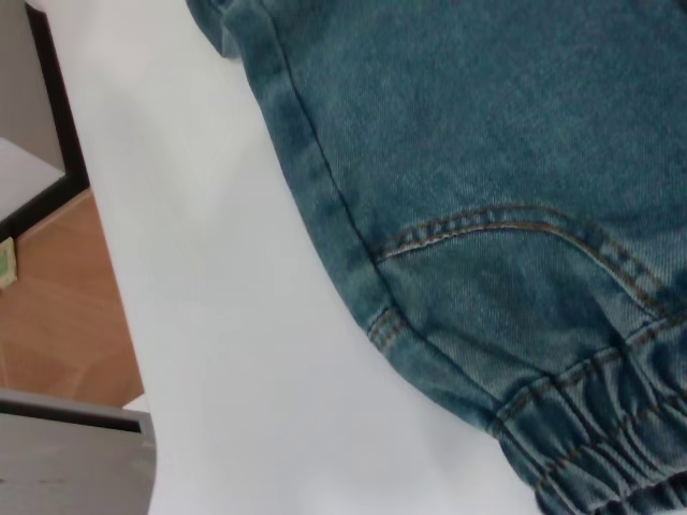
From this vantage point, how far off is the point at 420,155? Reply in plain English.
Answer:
I'd estimate 11.3 in.
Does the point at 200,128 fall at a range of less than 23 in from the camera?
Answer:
Yes.
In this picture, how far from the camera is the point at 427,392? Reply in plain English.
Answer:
Somewhere near 10.1 in.
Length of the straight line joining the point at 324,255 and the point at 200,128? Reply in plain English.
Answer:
Around 4.5 in.
